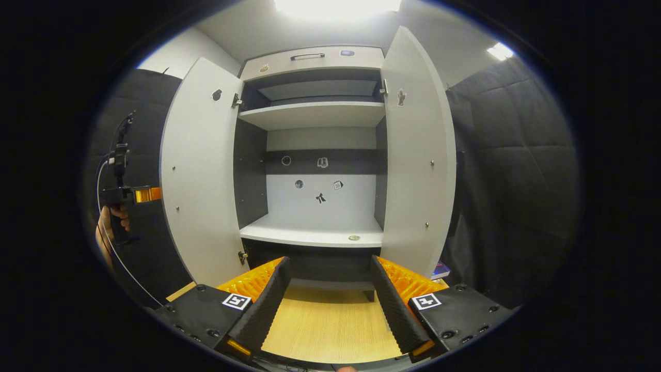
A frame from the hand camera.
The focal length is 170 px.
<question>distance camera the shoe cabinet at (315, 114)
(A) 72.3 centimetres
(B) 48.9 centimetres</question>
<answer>B</answer>
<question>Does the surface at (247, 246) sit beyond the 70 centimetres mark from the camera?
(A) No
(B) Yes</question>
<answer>A</answer>
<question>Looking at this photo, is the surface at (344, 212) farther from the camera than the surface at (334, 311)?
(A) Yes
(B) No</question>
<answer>A</answer>
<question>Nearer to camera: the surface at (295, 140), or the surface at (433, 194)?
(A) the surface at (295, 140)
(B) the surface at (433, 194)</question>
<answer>B</answer>
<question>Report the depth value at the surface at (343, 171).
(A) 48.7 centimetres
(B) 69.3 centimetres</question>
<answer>B</answer>
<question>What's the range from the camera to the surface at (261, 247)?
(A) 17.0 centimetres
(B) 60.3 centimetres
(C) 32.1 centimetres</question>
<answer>B</answer>
